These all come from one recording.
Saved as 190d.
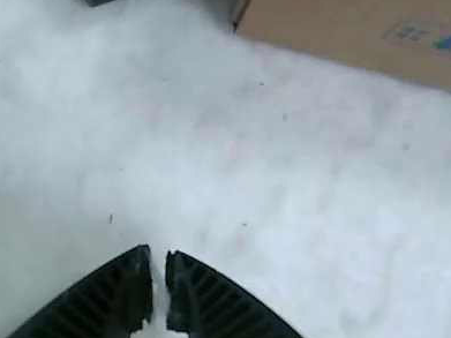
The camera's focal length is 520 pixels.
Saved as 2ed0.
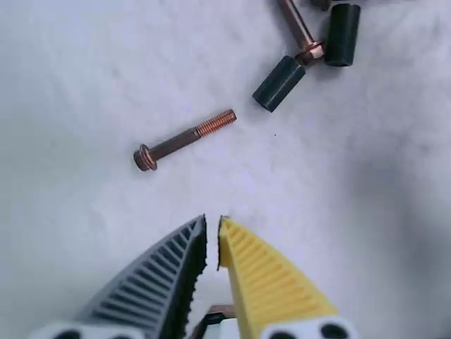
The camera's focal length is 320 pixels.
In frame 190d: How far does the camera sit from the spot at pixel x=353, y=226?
6.5 inches
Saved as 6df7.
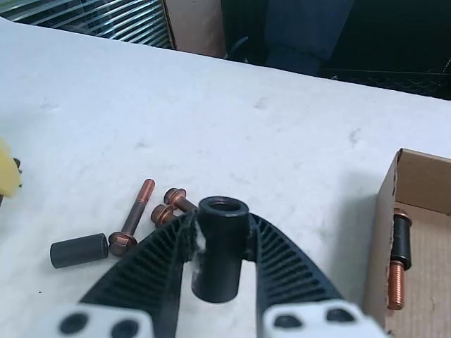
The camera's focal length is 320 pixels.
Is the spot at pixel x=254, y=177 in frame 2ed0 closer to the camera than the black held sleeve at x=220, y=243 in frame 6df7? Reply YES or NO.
NO
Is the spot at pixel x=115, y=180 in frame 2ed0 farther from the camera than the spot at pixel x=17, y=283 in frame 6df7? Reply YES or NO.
YES
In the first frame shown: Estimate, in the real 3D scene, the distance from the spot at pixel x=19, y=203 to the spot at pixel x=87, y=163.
0.9 inches
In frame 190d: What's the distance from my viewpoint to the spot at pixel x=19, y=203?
5.7 inches
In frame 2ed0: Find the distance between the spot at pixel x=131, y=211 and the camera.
10.0 inches
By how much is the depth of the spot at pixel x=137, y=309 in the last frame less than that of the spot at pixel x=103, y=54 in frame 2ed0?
6.5 inches
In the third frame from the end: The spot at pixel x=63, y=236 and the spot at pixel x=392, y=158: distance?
4.1 inches
